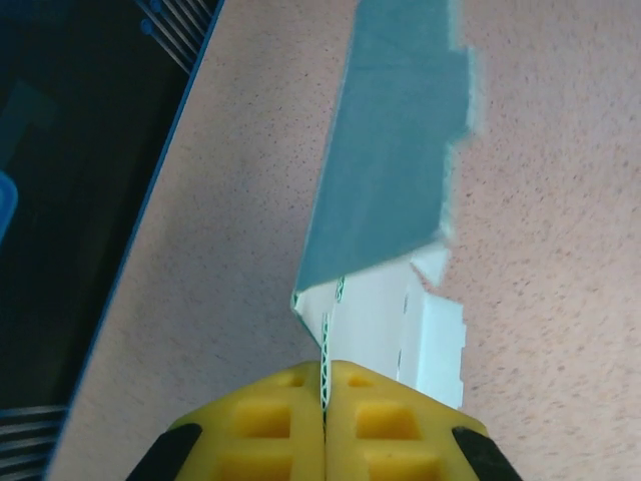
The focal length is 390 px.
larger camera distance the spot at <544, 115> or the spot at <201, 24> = spot at <201, 24>
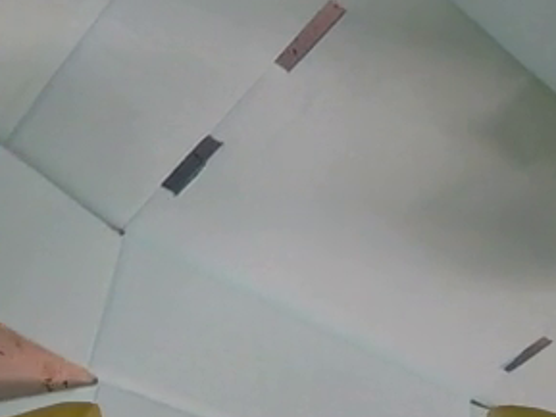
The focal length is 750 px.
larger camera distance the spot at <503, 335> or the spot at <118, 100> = spot at <503, 335>
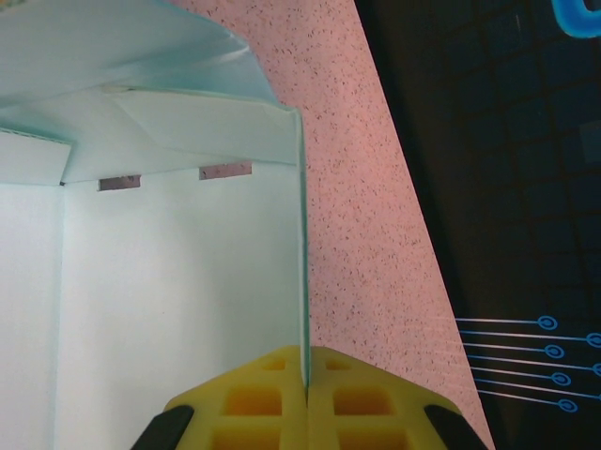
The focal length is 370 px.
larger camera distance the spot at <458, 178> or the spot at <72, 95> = spot at <458, 178>
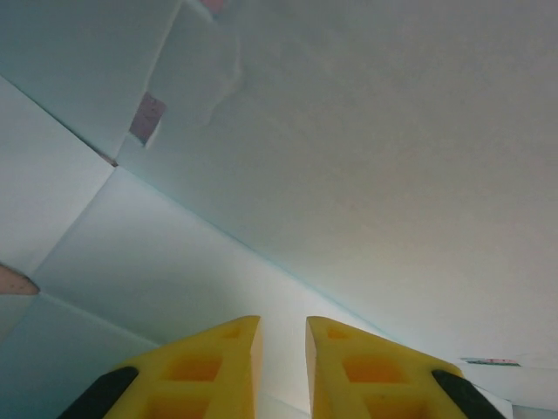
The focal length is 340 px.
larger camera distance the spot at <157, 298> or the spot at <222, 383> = spot at <157, 298>
